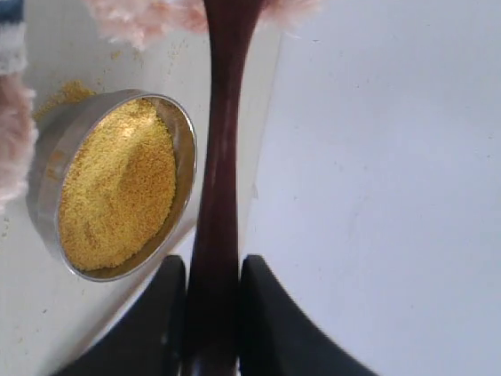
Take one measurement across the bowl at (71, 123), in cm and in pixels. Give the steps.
Physical span ≈ 13.3 cm
Edge pixels: (91, 279), (129, 90)
Span in pixels = √((129 − 91)² + (279 − 90)²) = 193 px
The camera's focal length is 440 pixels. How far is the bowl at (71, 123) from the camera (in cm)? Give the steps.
Depth = focal length × physical span ÷ span in pixels = 440 × 13.3 ÷ 193 = 30.3 cm
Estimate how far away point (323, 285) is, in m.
0.612
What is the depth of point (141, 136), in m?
0.342
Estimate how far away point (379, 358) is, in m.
0.582
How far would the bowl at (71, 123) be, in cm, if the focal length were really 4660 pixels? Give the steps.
Depth = focal length × physical span ÷ span in pixels = 4660 × 13.3 ÷ 193 = 321.1 cm
